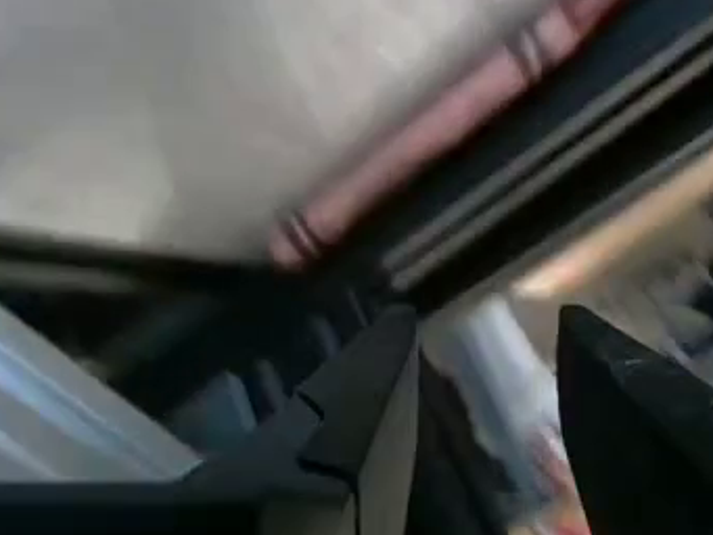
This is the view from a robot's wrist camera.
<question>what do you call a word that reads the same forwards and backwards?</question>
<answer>it's called a palindrome.</answer>
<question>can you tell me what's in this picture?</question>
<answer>it's a blurry, tilted close-up of a pinkish crayon with dark bands lying along the edge of a pale surface, with dark gripper parts at the bottom and some cluttered stuff in the background.</answer>
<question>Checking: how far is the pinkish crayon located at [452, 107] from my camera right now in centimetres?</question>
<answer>13.3 cm.</answer>
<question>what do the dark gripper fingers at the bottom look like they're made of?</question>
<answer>they look like they're made of dark plastic.</answer>
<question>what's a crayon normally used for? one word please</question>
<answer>coloring</answer>
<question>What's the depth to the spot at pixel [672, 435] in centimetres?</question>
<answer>6.5 cm.</answer>
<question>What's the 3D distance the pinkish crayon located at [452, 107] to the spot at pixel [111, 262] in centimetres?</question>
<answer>7.4 cm.</answer>
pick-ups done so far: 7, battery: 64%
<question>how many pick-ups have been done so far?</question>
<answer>7 pick-ups have been done so far.</answer>
